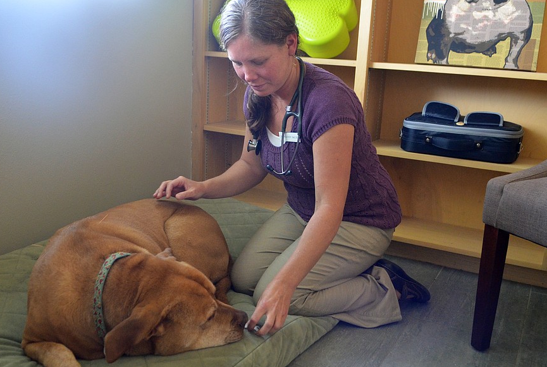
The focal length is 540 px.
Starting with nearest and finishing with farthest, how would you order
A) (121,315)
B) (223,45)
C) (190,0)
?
(121,315), (223,45), (190,0)

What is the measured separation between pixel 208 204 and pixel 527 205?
138 centimetres

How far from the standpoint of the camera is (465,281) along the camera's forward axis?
7.69ft

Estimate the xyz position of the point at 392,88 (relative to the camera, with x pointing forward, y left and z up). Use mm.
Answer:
(2725, -606, 483)

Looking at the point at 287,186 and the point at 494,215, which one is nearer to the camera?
the point at 494,215

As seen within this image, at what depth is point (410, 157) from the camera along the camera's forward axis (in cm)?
237

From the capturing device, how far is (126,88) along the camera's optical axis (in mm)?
2467

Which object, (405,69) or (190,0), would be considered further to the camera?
(190,0)

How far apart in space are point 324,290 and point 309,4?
145 centimetres

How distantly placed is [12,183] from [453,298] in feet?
5.80

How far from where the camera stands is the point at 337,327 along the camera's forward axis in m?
1.87

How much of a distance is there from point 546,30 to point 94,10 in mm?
1941

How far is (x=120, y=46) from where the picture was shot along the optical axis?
2402 mm

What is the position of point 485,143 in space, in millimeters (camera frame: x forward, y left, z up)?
(2225, -886, 166)

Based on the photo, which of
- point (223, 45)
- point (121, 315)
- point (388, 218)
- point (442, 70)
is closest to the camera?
point (121, 315)

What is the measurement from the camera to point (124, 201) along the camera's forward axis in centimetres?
254

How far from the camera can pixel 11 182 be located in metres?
2.00

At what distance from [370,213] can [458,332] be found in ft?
1.71

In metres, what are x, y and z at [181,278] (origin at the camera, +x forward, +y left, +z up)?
(1.33, 0.23, -0.24)

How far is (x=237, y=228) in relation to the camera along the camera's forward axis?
2328 millimetres

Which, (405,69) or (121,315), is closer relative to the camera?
(121,315)

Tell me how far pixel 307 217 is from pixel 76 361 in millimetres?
967

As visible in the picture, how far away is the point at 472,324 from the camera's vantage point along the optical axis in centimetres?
195
